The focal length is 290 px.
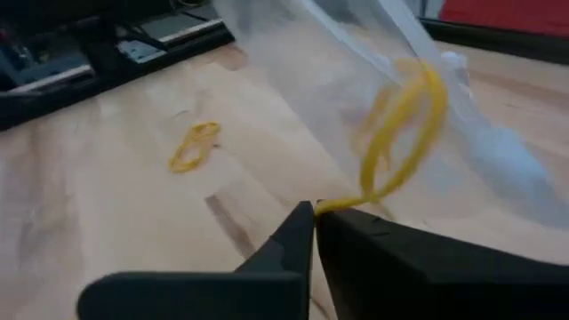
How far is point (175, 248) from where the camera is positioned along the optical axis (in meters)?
0.20

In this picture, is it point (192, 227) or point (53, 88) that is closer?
point (192, 227)

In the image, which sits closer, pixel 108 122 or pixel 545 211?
pixel 545 211

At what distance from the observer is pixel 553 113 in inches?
9.31

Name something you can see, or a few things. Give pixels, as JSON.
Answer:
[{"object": "yellow rubber band", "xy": [402, 124]}]

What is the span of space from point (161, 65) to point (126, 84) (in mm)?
61

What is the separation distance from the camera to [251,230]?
198mm

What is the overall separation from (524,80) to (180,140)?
34.8 centimetres

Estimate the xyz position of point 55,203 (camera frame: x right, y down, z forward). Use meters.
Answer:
(-0.206, 0.037, 0.255)

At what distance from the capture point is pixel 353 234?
2.74 inches

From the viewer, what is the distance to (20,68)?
1.86 m

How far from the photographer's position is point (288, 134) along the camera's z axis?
275mm

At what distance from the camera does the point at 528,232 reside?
0.16 m

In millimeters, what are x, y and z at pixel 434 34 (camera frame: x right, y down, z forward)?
(198, -170, 381)

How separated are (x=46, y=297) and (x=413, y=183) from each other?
0.26 meters

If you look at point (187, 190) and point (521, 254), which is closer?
point (521, 254)

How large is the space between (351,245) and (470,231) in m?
0.14

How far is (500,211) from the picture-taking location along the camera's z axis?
17.8 centimetres
